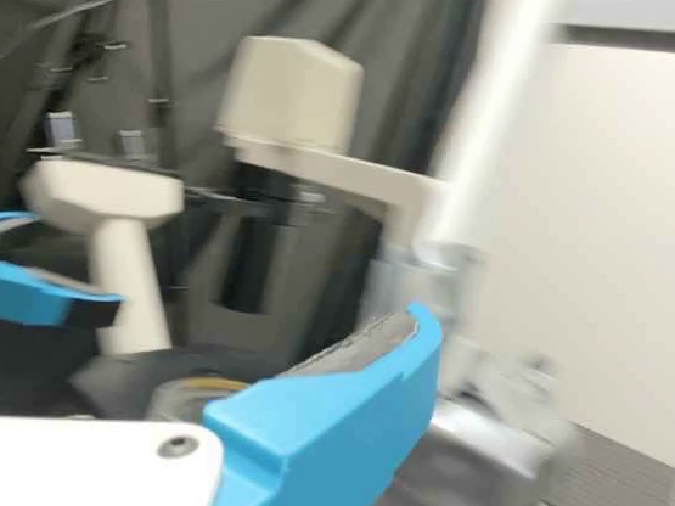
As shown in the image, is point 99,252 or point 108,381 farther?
point 99,252

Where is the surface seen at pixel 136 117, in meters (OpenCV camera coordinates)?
(-0.391, -0.265, 1.051)

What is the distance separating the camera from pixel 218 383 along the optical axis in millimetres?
437

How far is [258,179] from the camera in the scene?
375mm

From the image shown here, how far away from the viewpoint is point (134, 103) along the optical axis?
1.045 m

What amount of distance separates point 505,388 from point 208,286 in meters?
0.942

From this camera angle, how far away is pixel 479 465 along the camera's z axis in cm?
25.2

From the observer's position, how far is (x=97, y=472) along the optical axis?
2.41 inches

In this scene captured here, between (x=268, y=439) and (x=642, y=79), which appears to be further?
(x=642, y=79)

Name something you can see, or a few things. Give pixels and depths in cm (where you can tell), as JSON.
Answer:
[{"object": "microscope", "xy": [290, 90]}, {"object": "petri dish", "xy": [196, 393], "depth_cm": 41.2}]

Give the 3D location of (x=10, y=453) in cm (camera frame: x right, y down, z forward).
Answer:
(-3.7, 2.3, 6.2)

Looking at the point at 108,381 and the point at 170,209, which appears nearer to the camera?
the point at 108,381

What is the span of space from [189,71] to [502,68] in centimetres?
95.7

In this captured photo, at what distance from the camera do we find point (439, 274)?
0.270 m

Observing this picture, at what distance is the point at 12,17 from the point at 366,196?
897mm

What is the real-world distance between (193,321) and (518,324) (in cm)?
67.8

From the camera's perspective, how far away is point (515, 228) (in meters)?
0.885

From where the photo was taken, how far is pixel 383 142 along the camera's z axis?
1114 mm
